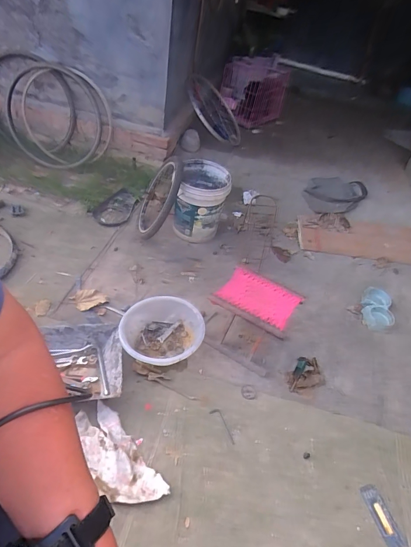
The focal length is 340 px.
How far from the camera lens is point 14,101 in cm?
227.3

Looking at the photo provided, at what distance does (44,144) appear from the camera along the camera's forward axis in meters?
2.406

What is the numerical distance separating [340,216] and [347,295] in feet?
1.730

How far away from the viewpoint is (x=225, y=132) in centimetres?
225.6

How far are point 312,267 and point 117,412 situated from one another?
117.3 cm

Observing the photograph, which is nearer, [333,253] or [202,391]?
[202,391]

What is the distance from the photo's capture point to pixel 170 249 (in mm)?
1837

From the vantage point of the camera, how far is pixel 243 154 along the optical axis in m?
2.272

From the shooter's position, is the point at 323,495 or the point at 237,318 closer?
the point at 323,495

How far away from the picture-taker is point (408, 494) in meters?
1.126

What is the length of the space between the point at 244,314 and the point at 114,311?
2.087ft

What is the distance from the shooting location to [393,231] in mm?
1843

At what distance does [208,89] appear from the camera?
2336 millimetres

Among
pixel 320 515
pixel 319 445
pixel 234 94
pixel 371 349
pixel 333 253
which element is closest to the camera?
pixel 320 515

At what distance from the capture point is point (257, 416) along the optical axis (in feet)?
4.166

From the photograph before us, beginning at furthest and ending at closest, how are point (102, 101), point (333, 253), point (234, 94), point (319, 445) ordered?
point (234, 94) > point (102, 101) > point (333, 253) > point (319, 445)

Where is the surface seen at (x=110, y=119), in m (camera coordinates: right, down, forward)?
(-0.613, -0.987, 2.160)

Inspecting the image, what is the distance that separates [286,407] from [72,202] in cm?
163.7

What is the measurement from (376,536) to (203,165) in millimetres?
1659

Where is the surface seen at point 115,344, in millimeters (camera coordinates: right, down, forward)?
(-357, 283, 1341)

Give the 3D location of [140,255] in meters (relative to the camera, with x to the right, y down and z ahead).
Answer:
(-0.347, -0.098, 1.793)

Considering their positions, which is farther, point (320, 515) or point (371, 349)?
point (371, 349)

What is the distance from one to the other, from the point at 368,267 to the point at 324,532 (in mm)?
1213
